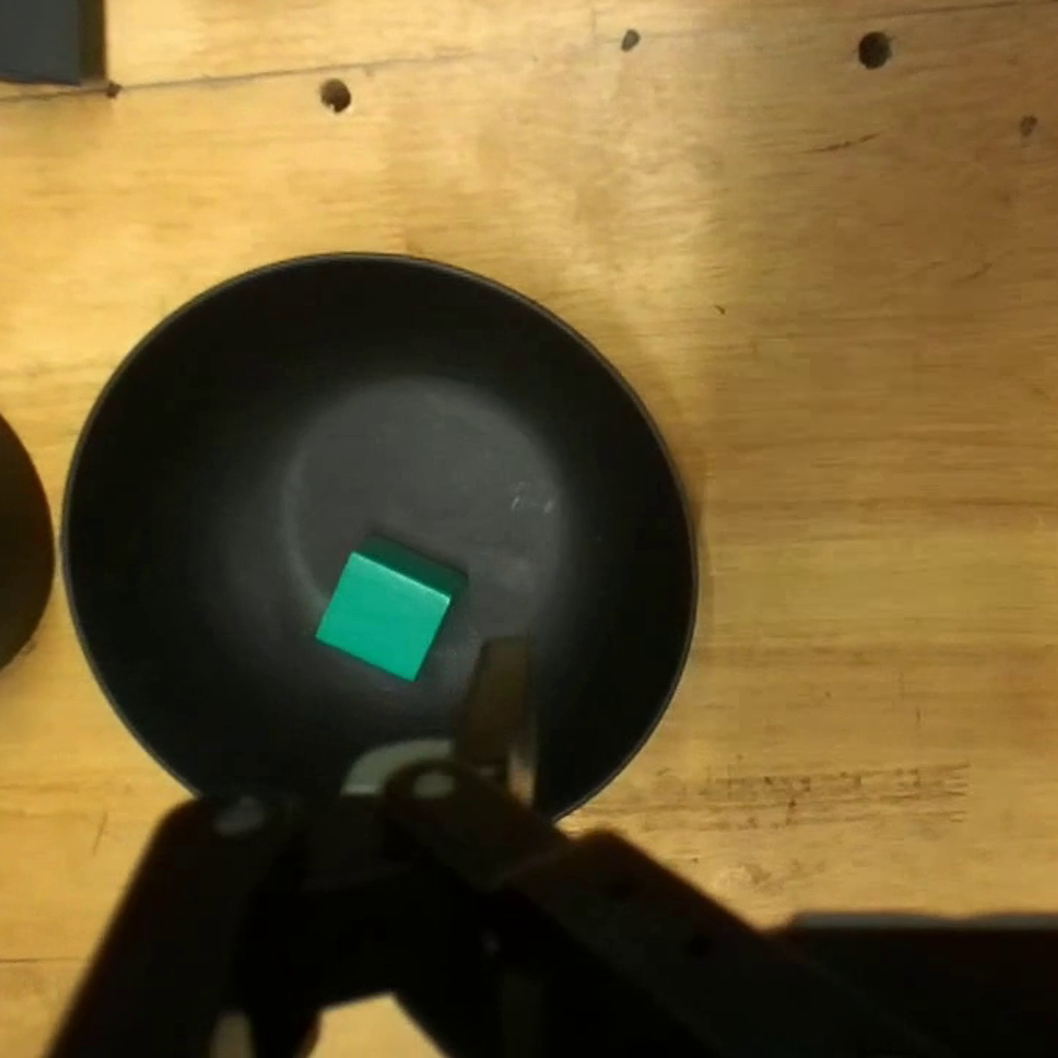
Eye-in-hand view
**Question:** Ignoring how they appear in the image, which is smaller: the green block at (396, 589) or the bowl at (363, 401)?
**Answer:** green block

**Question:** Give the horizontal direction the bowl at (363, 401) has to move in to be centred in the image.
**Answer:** right

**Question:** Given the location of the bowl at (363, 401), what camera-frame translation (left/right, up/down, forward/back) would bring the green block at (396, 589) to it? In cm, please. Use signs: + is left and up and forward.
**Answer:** +1.2, +5.9, +1.0

